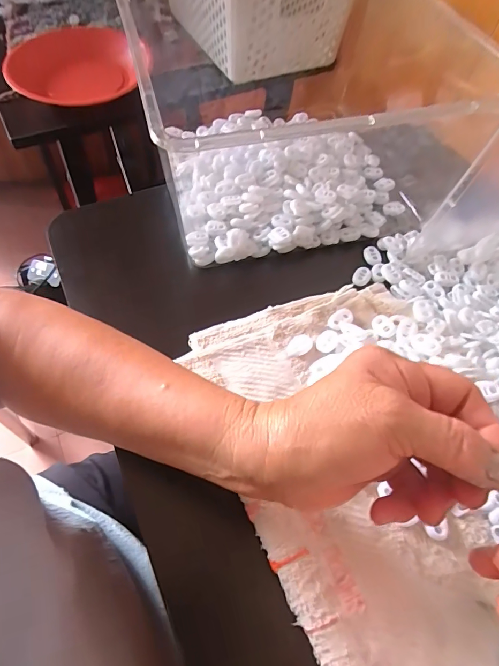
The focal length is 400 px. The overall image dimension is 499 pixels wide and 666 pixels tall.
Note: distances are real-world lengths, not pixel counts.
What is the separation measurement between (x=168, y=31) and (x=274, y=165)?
381 millimetres

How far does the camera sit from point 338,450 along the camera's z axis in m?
0.182

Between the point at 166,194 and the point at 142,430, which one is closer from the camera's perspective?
the point at 142,430

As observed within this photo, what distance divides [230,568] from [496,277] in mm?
391

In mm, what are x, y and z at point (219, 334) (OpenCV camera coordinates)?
(-27, 1, 342)

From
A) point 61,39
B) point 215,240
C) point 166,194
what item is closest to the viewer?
point 215,240

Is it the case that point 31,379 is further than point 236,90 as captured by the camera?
No

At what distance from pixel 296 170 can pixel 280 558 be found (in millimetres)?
374

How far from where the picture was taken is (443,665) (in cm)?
23.1

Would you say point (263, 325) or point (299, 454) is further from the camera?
point (263, 325)

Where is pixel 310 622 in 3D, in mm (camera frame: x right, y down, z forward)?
(35, 168, 230)

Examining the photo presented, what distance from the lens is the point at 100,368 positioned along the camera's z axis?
237mm

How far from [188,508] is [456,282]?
35.6 centimetres

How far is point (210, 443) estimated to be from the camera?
20.6 cm

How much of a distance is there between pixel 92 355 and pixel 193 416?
3.20 inches

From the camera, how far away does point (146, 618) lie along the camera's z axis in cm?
32.0

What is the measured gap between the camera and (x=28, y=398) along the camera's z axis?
9.92 inches

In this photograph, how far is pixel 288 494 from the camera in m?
0.201

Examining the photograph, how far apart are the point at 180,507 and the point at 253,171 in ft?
1.221

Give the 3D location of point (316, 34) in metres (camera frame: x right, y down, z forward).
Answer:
(0.089, -0.410, 0.567)

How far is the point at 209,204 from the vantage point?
0.405m

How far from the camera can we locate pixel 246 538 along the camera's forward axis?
426 mm

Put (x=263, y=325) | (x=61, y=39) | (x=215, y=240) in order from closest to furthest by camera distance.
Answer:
1. (x=263, y=325)
2. (x=215, y=240)
3. (x=61, y=39)
